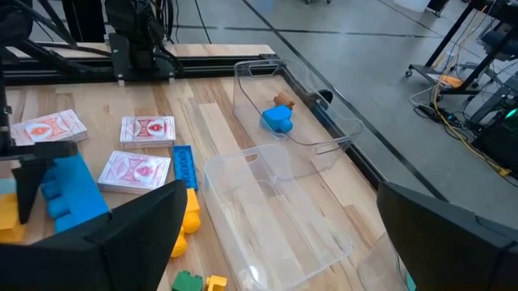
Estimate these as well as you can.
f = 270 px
Query: Starting from the centre of the picture, which direction leads toward the red-and-white card pack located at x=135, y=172, left or right?
Result: Left
Query: Which way should the gripper drift, right or left, to bump into the red-and-white card pack?
Result: Left
